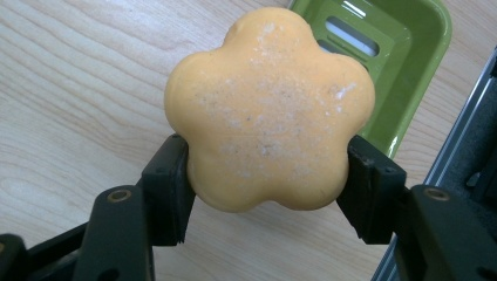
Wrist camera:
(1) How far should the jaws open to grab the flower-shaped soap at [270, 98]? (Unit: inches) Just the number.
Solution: 2.4
